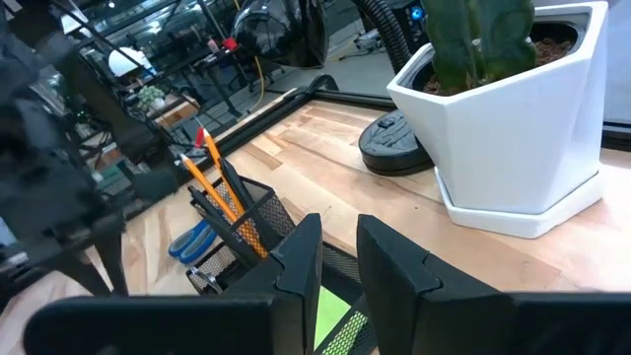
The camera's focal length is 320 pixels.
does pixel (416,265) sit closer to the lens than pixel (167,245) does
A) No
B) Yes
B

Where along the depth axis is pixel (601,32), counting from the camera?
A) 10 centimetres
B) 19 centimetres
B

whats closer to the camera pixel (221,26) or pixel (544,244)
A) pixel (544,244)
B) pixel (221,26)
A

